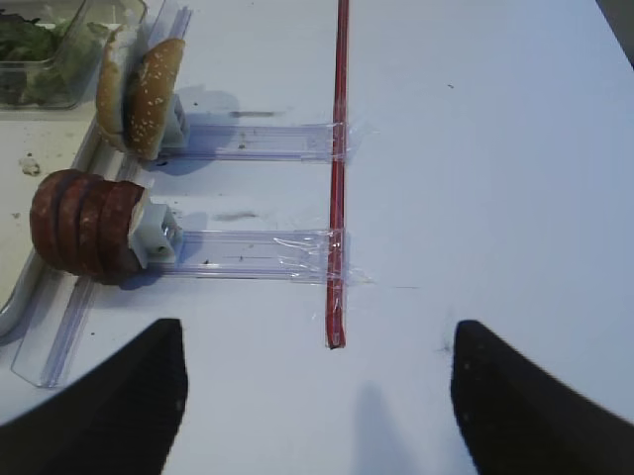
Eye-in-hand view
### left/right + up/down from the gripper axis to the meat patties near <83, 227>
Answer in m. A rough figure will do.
Left by 0.13 m, then down by 0.03 m

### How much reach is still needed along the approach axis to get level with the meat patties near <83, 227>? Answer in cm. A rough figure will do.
15 cm

